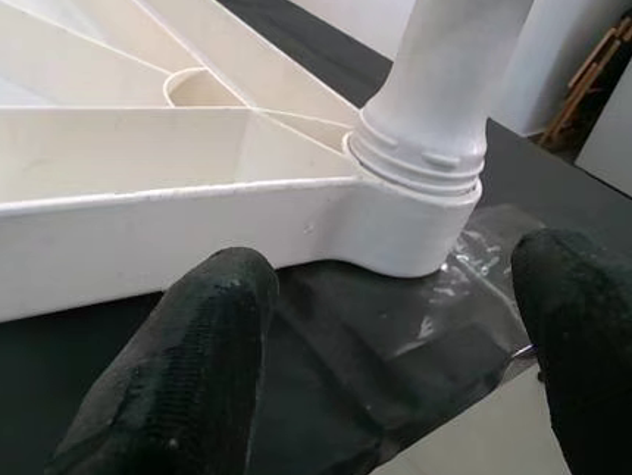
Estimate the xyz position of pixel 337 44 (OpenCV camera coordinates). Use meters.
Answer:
(0.018, -0.166, 0.509)

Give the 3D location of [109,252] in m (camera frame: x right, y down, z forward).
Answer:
(-0.056, 0.004, 0.169)

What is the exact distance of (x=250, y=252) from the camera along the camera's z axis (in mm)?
102

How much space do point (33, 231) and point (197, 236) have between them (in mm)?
48

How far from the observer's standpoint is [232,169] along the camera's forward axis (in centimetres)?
24.7

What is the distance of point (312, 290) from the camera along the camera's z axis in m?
0.224

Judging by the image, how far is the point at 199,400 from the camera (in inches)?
2.64

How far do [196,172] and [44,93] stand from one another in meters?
0.089

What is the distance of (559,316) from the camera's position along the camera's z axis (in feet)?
0.262

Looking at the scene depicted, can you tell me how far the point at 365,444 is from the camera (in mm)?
173

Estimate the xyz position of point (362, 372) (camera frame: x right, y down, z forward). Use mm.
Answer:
(15, 43, 196)

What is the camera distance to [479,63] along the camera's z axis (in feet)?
0.698

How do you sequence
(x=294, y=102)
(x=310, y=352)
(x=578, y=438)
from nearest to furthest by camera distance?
1. (x=578, y=438)
2. (x=310, y=352)
3. (x=294, y=102)

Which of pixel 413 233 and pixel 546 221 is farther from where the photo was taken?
pixel 546 221

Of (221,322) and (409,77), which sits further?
(409,77)

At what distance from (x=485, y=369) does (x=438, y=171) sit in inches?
2.92

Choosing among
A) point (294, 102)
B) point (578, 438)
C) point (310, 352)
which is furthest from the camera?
point (294, 102)

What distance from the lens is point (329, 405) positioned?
182mm

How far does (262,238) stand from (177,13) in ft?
0.720

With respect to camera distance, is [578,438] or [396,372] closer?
[578,438]

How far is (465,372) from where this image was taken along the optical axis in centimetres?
20.9
